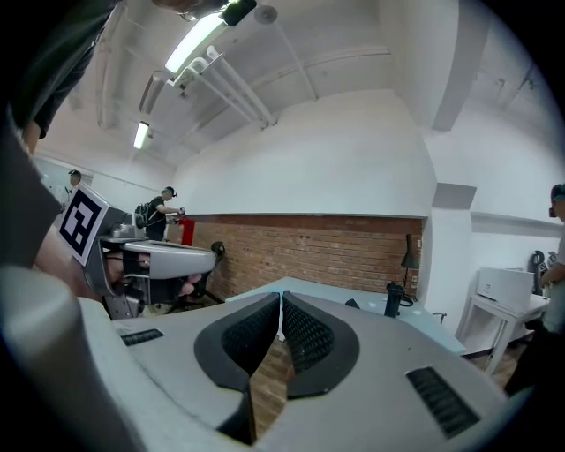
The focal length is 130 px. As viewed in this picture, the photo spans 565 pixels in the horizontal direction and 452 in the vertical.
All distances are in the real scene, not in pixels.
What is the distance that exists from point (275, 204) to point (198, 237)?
1.94 meters

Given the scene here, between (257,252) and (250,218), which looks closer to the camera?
(257,252)

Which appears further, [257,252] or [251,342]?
[257,252]

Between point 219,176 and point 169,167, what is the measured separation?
3.31 meters

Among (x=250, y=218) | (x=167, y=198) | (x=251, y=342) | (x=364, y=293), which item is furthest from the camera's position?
(x=167, y=198)

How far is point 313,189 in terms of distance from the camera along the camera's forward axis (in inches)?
50.49

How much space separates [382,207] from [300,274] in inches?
39.29

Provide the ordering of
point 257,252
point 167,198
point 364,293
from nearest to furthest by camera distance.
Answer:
point 364,293, point 257,252, point 167,198

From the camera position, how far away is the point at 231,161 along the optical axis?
2.06 meters

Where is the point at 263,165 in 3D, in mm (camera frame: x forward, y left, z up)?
(1680, 243, 793)

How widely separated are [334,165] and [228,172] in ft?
5.46

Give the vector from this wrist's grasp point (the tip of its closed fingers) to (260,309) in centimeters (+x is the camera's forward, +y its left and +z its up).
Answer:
(-2.3, 0.8, -0.6)

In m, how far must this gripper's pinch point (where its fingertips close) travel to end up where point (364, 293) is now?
1.22

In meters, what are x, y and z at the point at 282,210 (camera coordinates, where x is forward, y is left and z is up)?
(1.417, -0.002, 0.155)

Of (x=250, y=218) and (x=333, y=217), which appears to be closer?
(x=333, y=217)

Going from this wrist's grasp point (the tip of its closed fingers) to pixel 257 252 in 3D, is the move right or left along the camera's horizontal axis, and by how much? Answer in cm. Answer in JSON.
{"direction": "left", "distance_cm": 30.3}

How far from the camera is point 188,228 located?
2057 mm

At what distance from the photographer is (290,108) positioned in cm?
167.5

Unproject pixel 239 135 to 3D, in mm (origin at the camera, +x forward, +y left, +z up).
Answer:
(2136, 777, 1655)

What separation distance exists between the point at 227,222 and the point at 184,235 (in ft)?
2.77

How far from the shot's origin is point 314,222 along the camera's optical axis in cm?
136.9

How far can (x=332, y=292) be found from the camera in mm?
992

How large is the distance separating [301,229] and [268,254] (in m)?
0.50

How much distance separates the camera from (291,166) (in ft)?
4.78

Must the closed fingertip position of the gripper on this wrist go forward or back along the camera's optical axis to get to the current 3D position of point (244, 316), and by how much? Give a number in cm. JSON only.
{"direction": "back", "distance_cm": 3.6}

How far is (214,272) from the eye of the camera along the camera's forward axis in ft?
6.62

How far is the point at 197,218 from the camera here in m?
2.57
